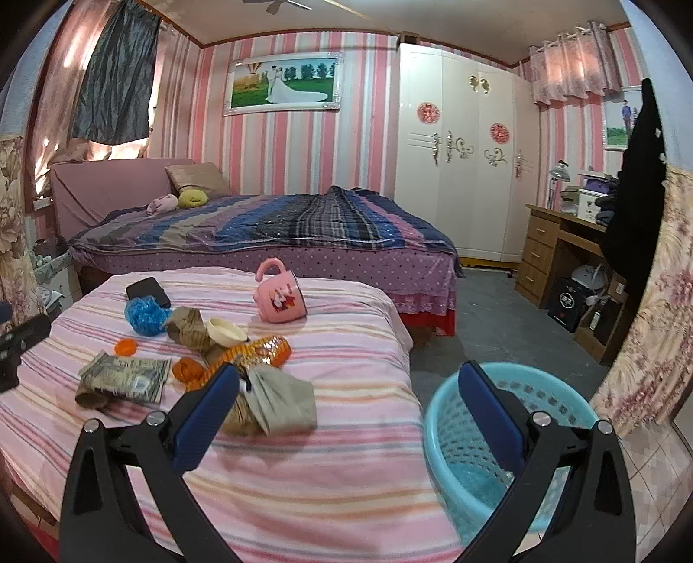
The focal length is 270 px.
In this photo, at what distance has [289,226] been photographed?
41.47 inches

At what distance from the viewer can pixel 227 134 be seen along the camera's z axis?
2.50 meters

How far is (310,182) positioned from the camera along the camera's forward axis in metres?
2.77

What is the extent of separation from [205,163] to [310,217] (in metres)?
2.23

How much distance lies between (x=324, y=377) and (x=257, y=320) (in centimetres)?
18.1

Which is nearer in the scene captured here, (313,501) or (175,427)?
(175,427)

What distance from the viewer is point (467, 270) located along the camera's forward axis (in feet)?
7.74

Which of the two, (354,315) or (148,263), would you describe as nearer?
(354,315)

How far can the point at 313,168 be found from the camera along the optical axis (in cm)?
271.1

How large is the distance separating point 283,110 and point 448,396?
120.77 inches

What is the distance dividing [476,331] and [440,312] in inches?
20.36

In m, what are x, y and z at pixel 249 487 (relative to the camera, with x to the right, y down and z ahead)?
(-0.084, 0.173, 0.167)

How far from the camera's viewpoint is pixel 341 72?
7.432ft

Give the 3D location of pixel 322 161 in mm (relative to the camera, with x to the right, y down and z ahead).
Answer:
(-267, -1328, 2685)

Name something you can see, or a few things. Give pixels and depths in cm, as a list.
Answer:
- light blue basket (559, 409): 26.0 cm
- orange snack bag (260, 349): 32.2 cm
- pink mug (280, 299): 39.8 cm
- grey-brown wrapper (277, 405): 22.2 cm

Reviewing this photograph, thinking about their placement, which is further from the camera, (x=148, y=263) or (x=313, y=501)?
(x=148, y=263)

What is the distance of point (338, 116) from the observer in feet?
8.16

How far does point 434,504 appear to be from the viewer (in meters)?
0.16
